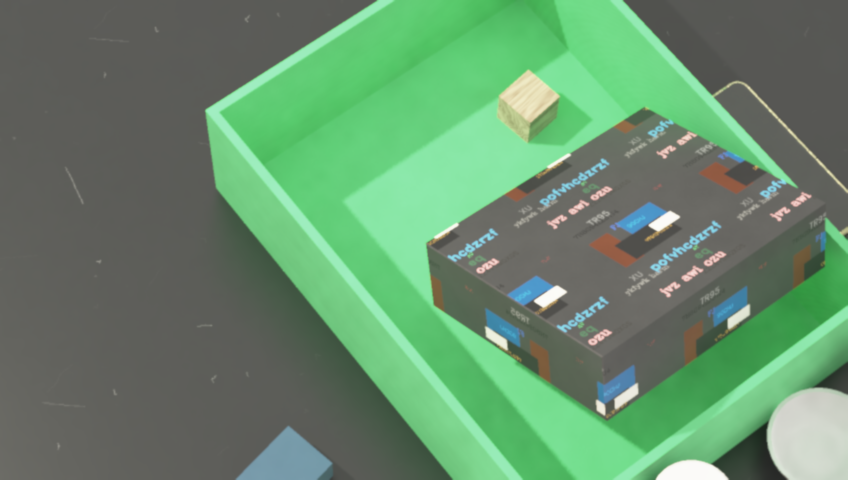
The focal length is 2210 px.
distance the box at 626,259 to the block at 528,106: 0.23 m
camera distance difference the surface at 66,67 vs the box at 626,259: 0.24 m
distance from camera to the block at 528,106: 1.69 m
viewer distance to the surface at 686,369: 1.63 m
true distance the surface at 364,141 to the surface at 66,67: 0.24 m
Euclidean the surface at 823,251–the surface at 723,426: 0.14 m
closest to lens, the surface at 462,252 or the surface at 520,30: the surface at 462,252
